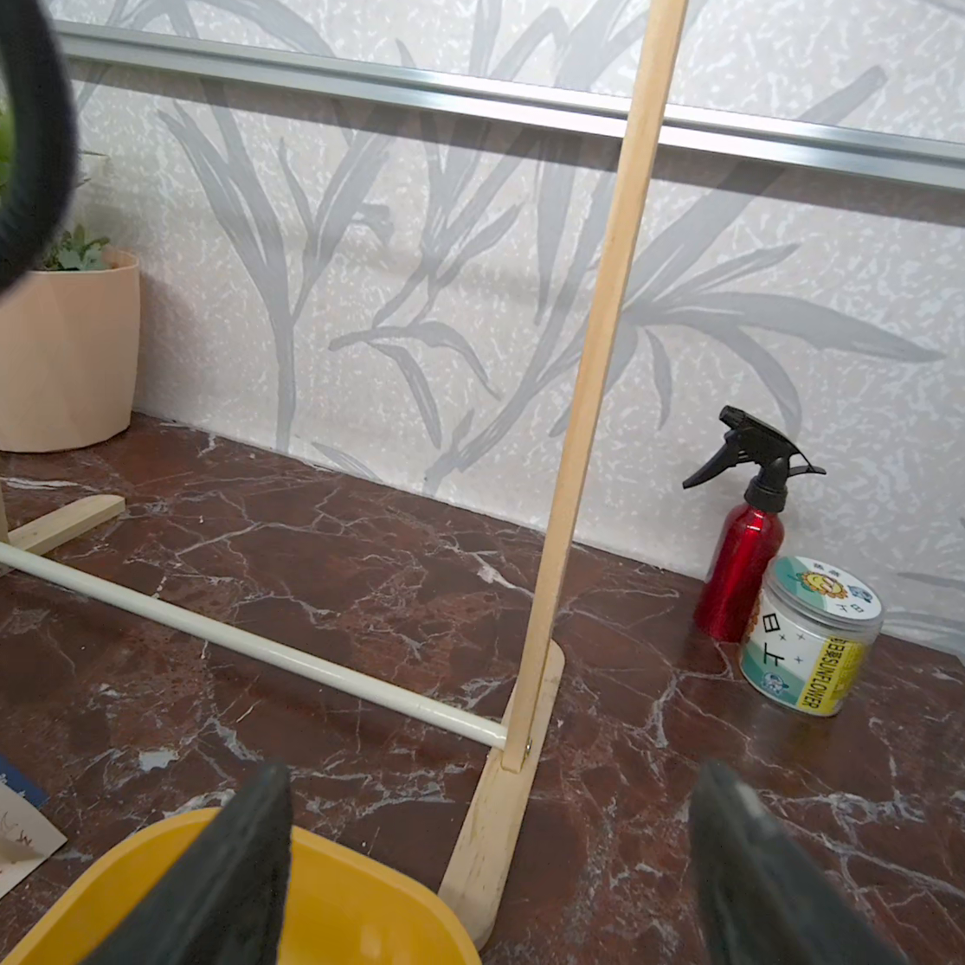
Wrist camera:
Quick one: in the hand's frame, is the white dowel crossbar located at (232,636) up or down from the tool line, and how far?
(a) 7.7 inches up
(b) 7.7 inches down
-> (b) 7.7 inches down
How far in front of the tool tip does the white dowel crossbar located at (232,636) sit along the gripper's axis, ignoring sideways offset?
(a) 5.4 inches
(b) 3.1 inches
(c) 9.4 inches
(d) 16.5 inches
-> (c) 9.4 inches
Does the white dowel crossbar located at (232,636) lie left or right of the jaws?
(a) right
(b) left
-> (b) left
